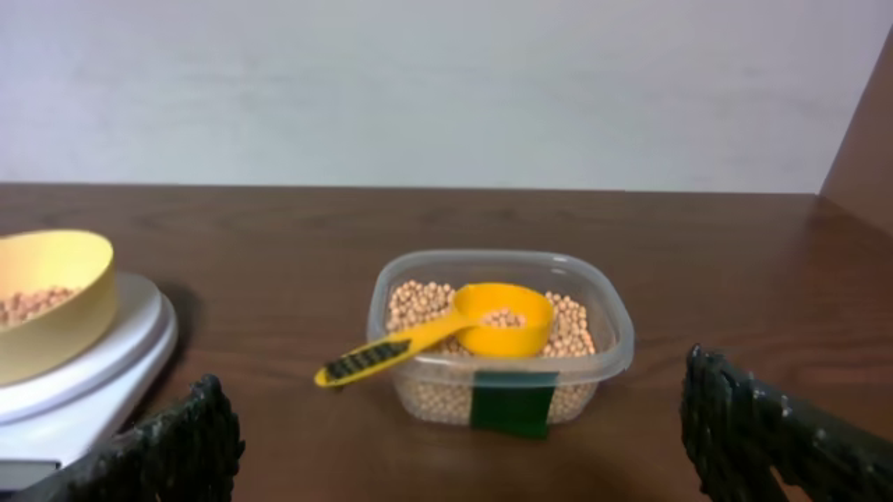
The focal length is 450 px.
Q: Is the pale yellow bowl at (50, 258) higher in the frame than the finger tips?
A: yes
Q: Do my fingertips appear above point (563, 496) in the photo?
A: yes
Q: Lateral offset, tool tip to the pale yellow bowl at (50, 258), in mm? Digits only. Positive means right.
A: -283
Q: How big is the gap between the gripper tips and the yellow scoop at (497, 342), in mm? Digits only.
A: 174
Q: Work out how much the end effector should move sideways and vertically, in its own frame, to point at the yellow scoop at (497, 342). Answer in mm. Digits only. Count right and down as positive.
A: (31, 88)
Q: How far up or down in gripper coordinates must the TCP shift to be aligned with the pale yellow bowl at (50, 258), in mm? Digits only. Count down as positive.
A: 70
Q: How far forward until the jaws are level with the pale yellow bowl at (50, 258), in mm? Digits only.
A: 217
